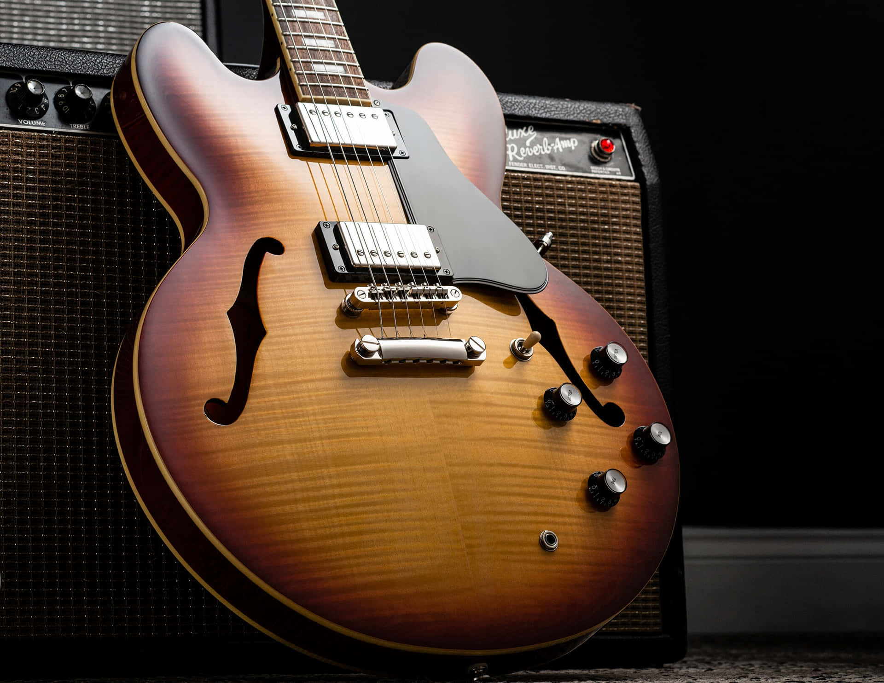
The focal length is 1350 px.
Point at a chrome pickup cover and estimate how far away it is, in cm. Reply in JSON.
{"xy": [389, 245], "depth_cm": 96.7}
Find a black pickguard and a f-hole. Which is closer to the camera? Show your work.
Black pickguard: at (462, 214), depth ~ 103.0 cm
F-hole: at (244, 334), depth ~ 89.0 cm
Compare the depths: 89.0 < 103.0
Answer: f-hole
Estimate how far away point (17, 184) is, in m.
1.07
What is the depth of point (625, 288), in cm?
123.5
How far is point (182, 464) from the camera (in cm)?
83.0
